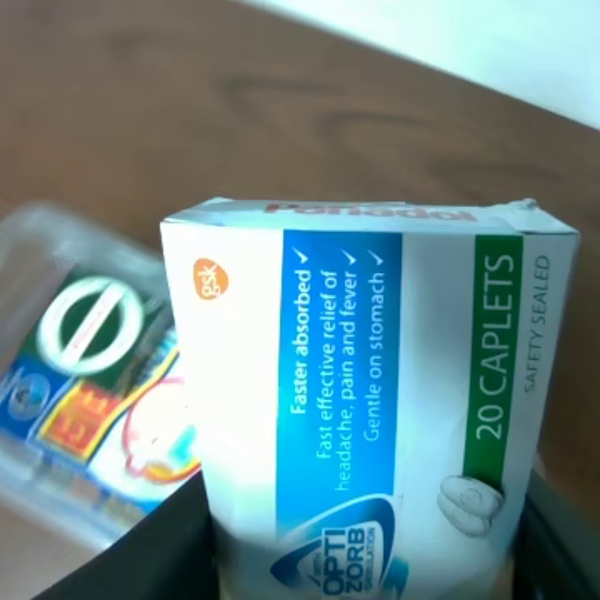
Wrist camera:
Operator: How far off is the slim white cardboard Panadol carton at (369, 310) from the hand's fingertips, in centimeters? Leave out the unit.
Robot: 4.5
